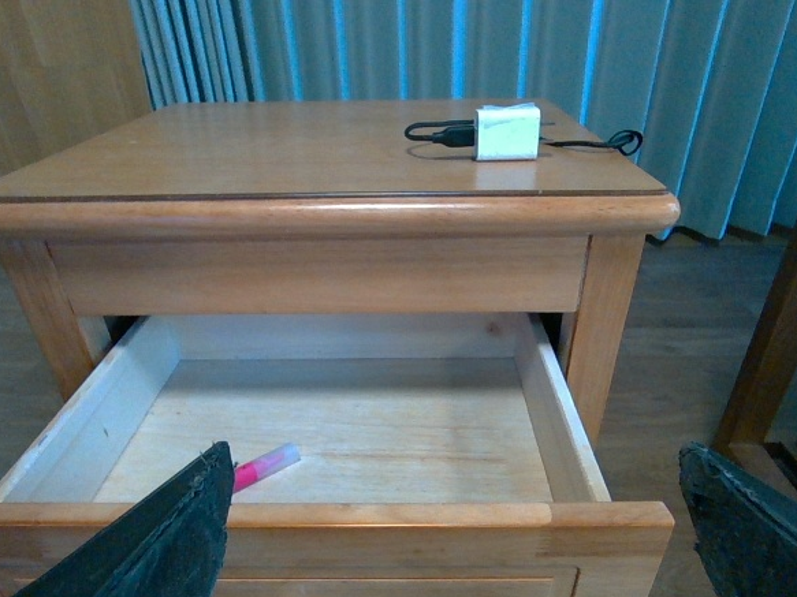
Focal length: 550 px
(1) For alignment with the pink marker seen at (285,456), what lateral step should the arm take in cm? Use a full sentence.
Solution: To line the gripper up with the pink marker seen at (285,456), it needs to move 9.9 cm to the left.
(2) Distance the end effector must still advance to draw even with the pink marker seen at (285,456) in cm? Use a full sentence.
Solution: In the gripper's forward direction, the gap from the tips to the pink marker seen at (285,456) measures 23.9 cm.
